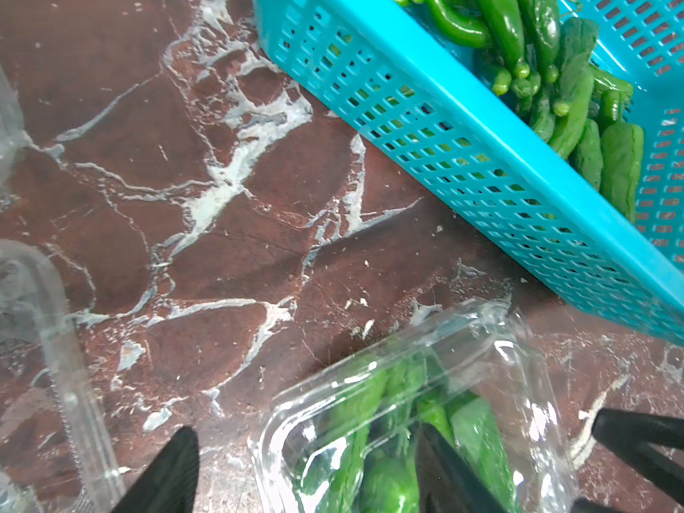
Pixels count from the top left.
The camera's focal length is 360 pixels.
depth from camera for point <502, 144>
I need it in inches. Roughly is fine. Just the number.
5

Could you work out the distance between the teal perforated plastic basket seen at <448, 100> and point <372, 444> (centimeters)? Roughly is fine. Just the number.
16

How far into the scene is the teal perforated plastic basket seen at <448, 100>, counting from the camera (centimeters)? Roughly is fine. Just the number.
13

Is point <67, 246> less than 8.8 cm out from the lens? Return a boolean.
false

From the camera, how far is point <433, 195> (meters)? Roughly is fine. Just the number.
0.24

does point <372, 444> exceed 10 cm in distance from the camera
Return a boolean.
true

